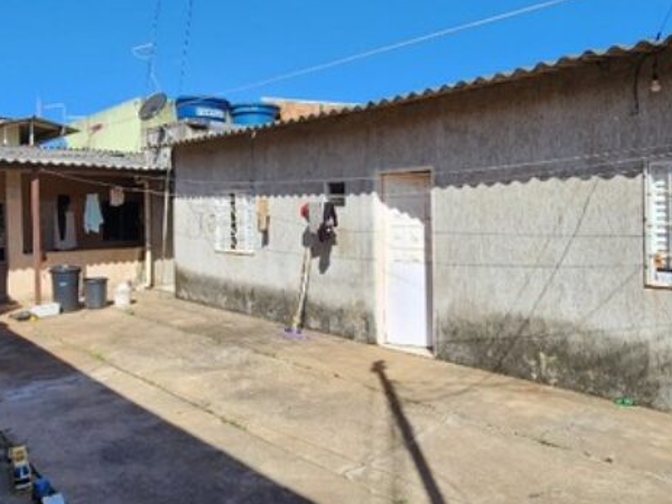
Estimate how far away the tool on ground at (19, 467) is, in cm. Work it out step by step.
Edge pixels: (17, 444), (25, 489)
True span ≈ 32.2 cm
Span in pixels = √((25 − 17)² + (489 − 444)²) = 46 px
Focal length ≈ 610 px
Depth = focal length × true span ÷ span in pixels = 610 × 32.2 ÷ 46 = 427.0 cm
